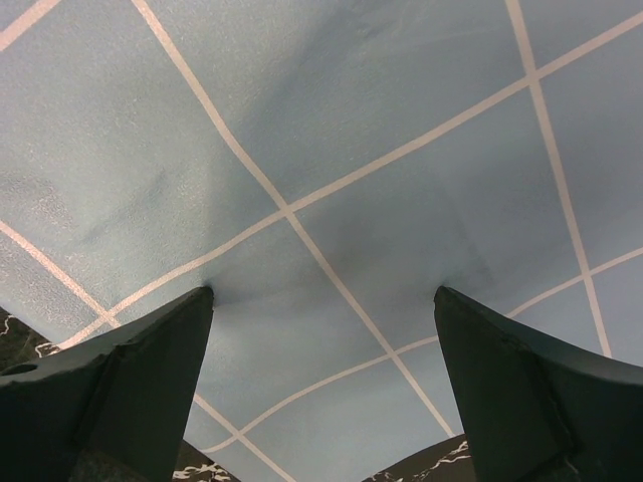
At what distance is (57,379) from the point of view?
0.219 ft

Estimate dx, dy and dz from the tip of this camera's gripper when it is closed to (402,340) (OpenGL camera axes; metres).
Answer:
(0.035, -0.021, -0.019)

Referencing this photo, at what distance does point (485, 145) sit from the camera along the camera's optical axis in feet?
0.40

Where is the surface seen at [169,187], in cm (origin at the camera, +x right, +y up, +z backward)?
(-5.1, 1.9, -12.8)

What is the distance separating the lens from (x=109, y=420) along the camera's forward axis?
8.0 cm

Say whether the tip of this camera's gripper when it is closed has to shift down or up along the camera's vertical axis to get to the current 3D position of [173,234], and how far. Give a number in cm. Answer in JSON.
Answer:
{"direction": "up", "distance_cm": 2.3}

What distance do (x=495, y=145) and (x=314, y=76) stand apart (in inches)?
2.37

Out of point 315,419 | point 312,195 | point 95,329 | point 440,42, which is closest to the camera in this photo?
point 440,42

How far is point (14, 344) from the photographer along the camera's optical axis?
16.4 cm

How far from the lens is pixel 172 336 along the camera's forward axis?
113mm

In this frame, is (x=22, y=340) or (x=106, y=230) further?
(x=22, y=340)

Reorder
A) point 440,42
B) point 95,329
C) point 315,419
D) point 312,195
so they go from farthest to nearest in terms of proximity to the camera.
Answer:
point 315,419 → point 95,329 → point 312,195 → point 440,42

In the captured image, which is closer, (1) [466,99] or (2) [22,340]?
(1) [466,99]

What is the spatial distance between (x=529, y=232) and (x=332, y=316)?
0.265 ft

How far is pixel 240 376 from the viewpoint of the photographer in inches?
6.97

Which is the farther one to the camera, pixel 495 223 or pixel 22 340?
pixel 22 340

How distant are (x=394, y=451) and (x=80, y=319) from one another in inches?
6.63

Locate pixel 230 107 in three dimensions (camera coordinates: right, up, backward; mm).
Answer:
(-28, 40, -115)

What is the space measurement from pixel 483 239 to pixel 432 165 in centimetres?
3.6

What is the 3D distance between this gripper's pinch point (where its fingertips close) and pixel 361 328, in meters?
0.03

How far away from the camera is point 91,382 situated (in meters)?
0.07

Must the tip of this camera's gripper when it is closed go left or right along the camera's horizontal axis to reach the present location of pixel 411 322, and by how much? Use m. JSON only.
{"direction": "right", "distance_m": 0.037}

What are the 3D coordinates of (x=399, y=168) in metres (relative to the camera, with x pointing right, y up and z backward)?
(0.024, 0.025, -0.127)

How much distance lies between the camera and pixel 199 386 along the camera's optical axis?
0.18m

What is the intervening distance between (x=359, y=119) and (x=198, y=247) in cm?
7.1

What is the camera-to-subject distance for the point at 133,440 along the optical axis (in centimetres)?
9.0
